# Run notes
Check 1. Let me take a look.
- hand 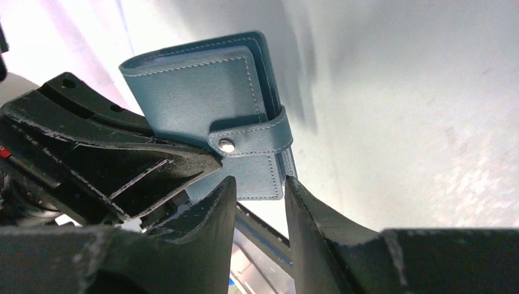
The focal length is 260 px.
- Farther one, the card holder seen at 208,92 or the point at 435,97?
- The card holder seen at 208,92.
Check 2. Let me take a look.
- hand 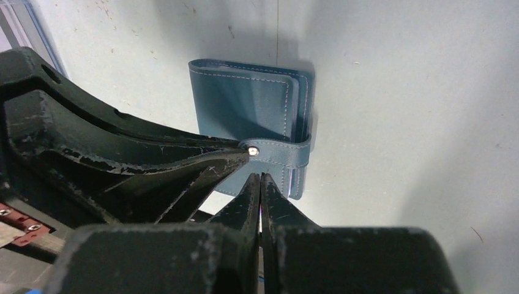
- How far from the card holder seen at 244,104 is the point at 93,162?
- About 9.8 cm.
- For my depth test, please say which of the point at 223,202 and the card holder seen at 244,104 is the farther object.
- The point at 223,202.
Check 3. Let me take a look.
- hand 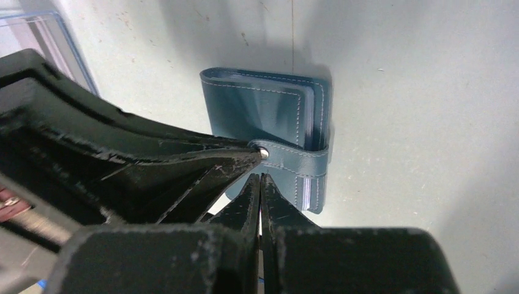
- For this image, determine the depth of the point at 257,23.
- About 14.1 cm.
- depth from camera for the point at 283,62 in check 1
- About 15.6 cm.
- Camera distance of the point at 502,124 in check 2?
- About 13.0 cm.
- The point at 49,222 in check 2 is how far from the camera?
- About 7.0 cm.
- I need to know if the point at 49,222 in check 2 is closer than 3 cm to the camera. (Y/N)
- N.
